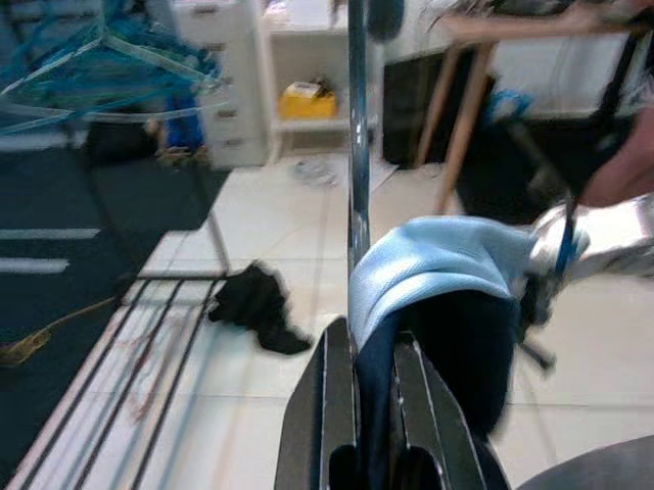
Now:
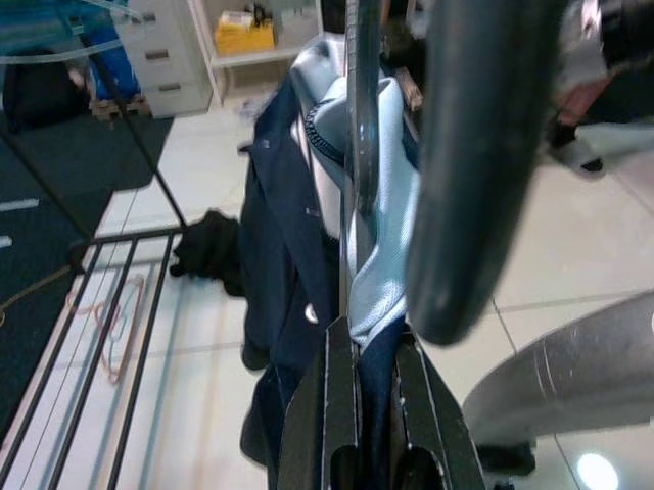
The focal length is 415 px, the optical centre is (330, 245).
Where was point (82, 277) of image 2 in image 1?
[124, 309]
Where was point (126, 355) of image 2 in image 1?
[152, 393]
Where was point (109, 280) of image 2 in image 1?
[148, 316]
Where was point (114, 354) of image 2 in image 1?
[142, 391]
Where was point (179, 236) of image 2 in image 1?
[221, 283]
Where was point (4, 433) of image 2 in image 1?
[24, 455]
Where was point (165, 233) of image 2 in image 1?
[208, 278]
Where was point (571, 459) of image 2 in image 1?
out of view
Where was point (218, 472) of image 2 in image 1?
out of view
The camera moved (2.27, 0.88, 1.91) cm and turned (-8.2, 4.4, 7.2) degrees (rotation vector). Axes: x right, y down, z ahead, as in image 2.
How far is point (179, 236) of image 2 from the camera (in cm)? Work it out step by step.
Match in image 1: (221, 283)
Lens distortion: small
Without the rotation = (221, 283) rotated by (8.2, -4.4, -7.2) degrees = (189, 239)
Disparity in x = 189 - 179 = 10 px
Pixels from centre = 189 - 330 = -141 px
Depth = (focal length * move right - pixels from centre * move ahead) / disparity = (415 * 2.27 - (-141) * 1.91) / 10 = (942.05 - (-269.31)) / 10 = 1211.36 / 10 = 121.1 cm
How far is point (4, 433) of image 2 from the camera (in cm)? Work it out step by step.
Match in image 1: (24, 455)
Lens distortion: small
Without the rotation = (24, 455) rotated by (8.2, -4.4, -7.2) degrees = (21, 432)
Disparity in x = 21 - 4 = 17 px
Pixels from centre = 21 - 330 = -309 px
Depth = (focal length * move right - pixels from centre * move ahead) / disparity = (415 * 2.27 - (-309) * 1.91) / 17 = (942.05 - (-590.19)) / 17 = 1532.24 / 17 = 90.1 cm
